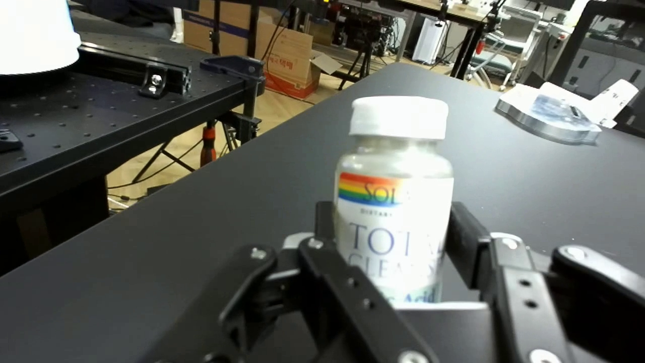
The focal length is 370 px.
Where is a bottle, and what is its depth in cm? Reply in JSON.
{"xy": [393, 198], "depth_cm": 13.6}
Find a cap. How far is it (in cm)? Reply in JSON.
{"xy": [399, 116], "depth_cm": 13.8}
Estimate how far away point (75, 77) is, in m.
0.445
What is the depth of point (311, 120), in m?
0.503
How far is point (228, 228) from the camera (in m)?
0.292
